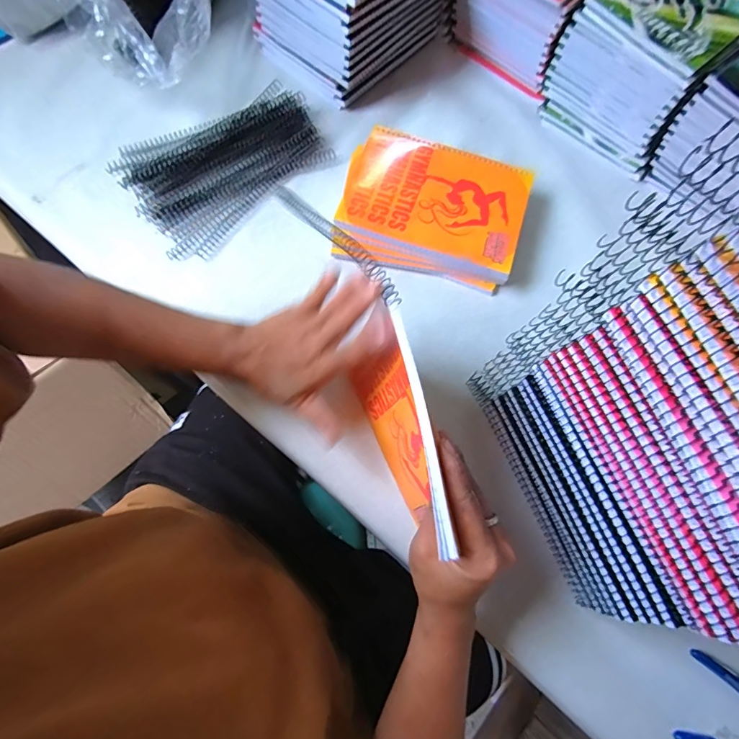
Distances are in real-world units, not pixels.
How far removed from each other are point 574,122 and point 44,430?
798 millimetres

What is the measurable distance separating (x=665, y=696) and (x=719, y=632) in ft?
0.595

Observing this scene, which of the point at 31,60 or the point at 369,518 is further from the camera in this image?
the point at 31,60

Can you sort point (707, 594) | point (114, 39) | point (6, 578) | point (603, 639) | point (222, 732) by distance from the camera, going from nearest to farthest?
point (6, 578) < point (222, 732) < point (707, 594) < point (603, 639) < point (114, 39)

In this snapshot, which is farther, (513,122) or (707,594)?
(513,122)

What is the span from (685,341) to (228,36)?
667 mm

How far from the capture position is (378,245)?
0.450m

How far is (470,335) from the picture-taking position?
1.455ft

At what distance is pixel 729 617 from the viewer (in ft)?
0.762

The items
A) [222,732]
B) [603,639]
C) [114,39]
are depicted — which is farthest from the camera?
[114,39]

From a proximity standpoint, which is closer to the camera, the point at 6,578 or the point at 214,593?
the point at 6,578

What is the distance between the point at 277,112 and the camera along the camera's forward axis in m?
0.500

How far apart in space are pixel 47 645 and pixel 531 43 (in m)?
0.720

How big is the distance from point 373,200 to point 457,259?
114 millimetres

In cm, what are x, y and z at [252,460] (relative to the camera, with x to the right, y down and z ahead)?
(-15.4, 12.0, 53.7)

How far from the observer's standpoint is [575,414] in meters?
0.298

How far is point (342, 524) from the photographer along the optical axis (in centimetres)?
59.4

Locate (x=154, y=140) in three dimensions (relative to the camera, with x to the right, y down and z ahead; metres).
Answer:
(-0.259, -0.276, 0.493)

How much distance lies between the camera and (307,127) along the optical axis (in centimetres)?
50.7

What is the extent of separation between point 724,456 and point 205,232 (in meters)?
0.487

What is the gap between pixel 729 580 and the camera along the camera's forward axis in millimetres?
227

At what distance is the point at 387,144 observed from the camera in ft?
1.568

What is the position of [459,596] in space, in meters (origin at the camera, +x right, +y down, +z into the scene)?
(0.059, 0.150, 0.270)
